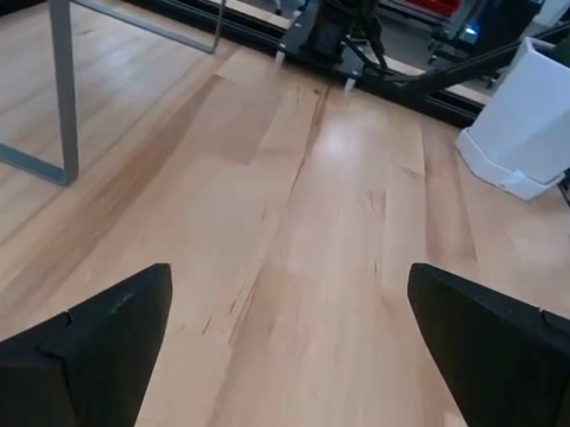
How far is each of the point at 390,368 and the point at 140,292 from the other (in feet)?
0.716

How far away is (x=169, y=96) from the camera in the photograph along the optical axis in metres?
0.406

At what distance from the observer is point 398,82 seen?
1.841 ft

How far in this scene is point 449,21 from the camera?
3.392 m

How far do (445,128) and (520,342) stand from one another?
1.758 ft

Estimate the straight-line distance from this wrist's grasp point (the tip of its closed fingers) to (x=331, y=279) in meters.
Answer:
0.192

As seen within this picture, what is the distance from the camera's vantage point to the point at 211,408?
0.669ft

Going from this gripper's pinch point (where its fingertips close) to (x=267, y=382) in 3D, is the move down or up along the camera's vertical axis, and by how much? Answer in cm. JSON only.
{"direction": "down", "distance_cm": 7.9}

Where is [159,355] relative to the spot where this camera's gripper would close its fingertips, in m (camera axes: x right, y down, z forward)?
(-0.074, 0.061, 0.105)

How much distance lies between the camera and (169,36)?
20.00 inches

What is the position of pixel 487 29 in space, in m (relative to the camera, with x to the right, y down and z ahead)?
(1.644, -1.507, 3.247)

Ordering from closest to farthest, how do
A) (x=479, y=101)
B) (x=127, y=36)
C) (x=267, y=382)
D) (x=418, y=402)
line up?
(x=267, y=382) < (x=418, y=402) < (x=127, y=36) < (x=479, y=101)

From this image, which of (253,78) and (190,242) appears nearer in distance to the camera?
(190,242)

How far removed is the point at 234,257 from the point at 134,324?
7.94 inches

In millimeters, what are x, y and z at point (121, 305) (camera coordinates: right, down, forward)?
(-33, 18, 74)

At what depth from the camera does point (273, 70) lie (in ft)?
1.722

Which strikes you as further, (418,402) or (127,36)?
(127,36)

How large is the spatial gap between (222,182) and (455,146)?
13.46 inches

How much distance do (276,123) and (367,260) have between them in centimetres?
19.2

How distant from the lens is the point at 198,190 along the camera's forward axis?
31.9 centimetres

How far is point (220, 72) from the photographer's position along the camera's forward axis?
475mm

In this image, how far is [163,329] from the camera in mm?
96

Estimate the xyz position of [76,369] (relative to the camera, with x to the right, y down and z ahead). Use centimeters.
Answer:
(-3.3, 2.5, 5.9)

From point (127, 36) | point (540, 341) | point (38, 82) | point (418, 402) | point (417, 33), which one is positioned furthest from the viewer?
point (417, 33)

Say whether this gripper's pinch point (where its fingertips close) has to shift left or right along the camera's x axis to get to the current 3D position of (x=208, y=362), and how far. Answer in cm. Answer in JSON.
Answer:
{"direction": "left", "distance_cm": 4.7}

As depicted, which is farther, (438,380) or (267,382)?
(438,380)

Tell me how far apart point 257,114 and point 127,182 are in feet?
0.602
